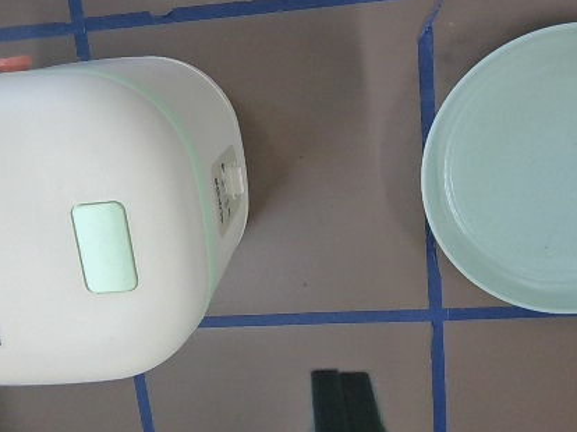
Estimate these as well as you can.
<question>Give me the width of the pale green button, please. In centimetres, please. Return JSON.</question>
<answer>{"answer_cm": 2.5}</answer>
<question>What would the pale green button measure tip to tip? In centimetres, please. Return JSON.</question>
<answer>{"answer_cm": 4.3}</answer>
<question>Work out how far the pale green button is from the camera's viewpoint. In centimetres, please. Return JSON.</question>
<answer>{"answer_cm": 29.8}</answer>
